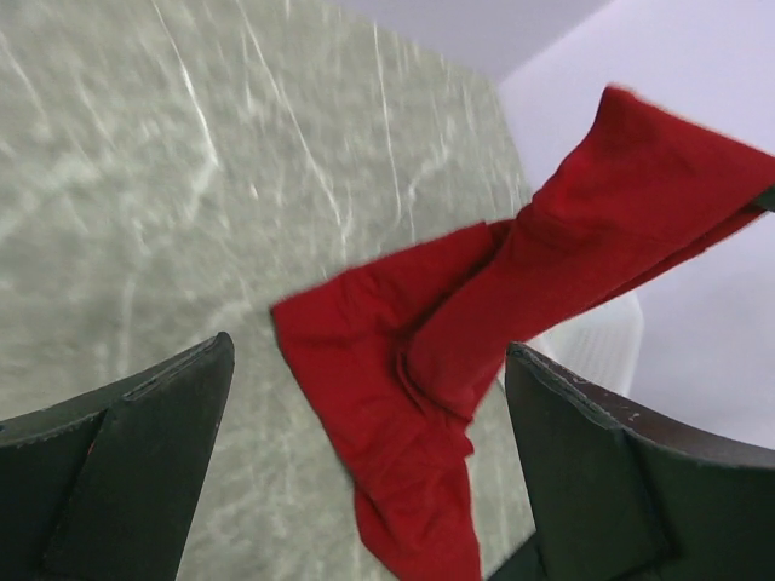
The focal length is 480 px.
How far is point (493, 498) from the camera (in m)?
0.52
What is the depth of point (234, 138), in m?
0.43
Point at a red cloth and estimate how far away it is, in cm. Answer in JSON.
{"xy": [394, 347], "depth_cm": 45.3}
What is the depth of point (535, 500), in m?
0.12
